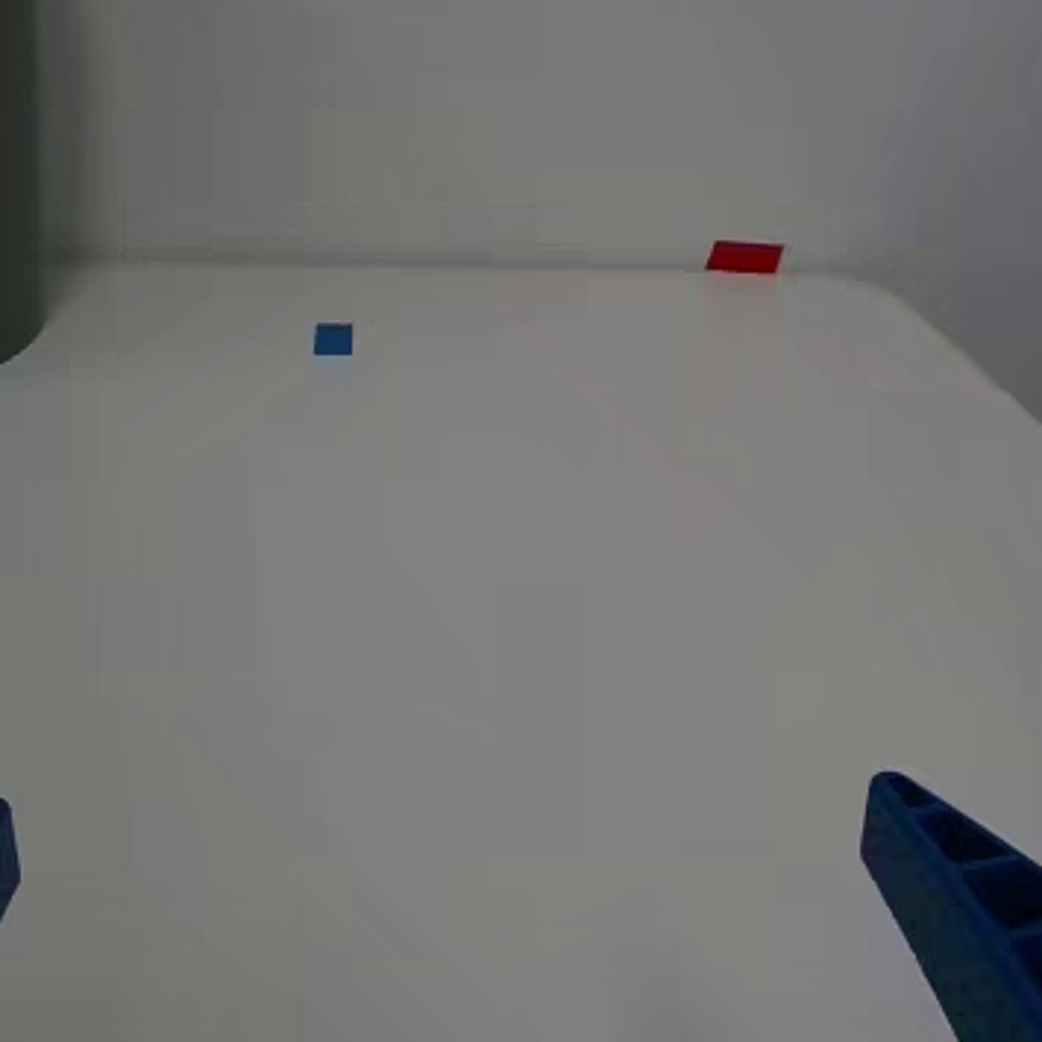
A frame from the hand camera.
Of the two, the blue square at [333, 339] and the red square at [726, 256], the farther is the red square.
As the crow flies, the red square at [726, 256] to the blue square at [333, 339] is 10.4 inches.
